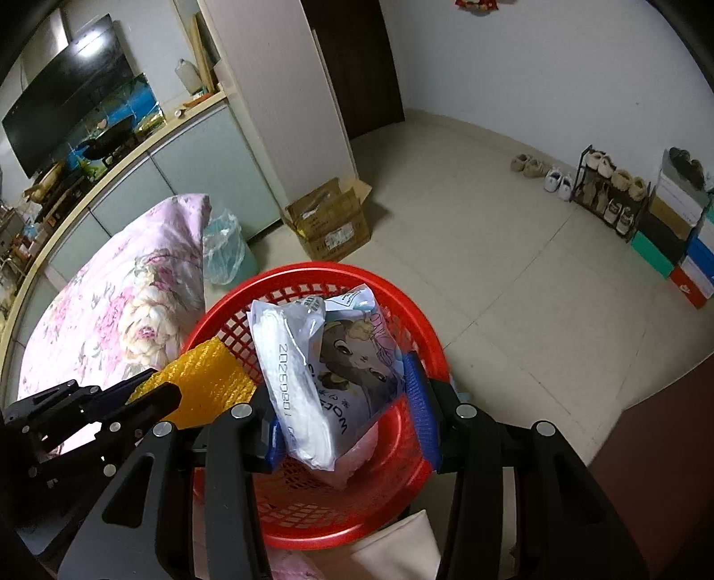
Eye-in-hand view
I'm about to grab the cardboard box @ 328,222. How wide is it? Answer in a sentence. The real-world width of the cardboard box @ 328,222 is close to 30 centimetres.
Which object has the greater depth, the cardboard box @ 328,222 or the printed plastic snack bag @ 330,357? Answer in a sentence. Comparing the printed plastic snack bag @ 330,357 and the cardboard box @ 328,222, the more distant object is the cardboard box.
